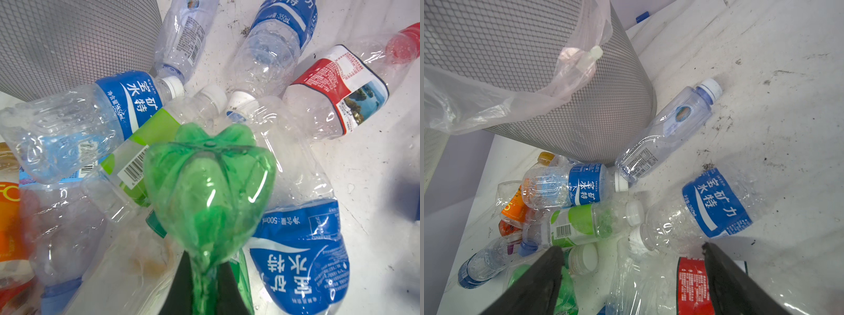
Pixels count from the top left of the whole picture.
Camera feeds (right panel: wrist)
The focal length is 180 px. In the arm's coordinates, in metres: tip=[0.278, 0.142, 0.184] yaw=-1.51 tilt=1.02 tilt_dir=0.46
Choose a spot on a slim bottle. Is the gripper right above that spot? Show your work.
Slim bottle: pixel (666, 130)
Where the gripper would land: (700, 245)
Gap right in the image ≈ -0.014 m
Gap up in the image ≈ 0.138 m
Image right, in the arm's axes = (cos(yaw), sin(yaw)) = (cos(-1.51), sin(-1.51)) = (0.061, -0.998)
Image up, in the arm's axes = (-sin(yaw), cos(yaw)) = (0.998, 0.061)
Move = gap right × image right + gap up × image up = -0.014 × (0.061, -0.998) + 0.138 × (0.998, 0.061) = (0.137, 0.022) m
Target = tip + move = (0.278, 0.142) + (0.137, 0.022) = (0.415, 0.164) m
Length of the move = √(0.137² + 0.022²) = 0.139 m
Lined up (within 0.02 m)? 0.139 ≥ 0.02, so no
